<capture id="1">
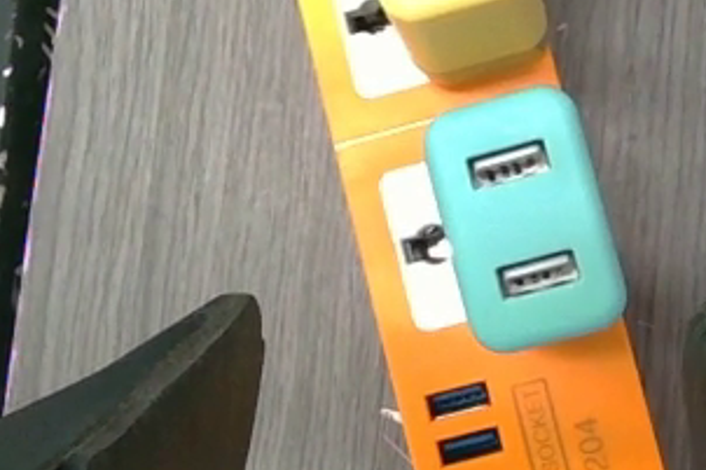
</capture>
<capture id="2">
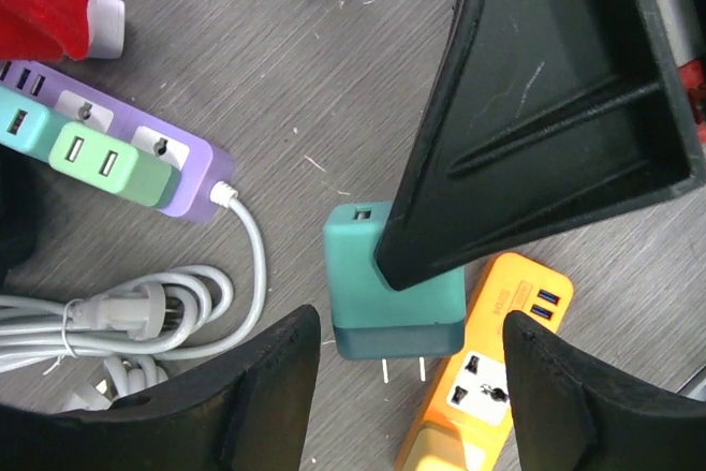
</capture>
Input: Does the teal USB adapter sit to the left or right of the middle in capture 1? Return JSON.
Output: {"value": "right"}
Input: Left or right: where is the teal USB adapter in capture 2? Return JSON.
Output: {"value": "left"}
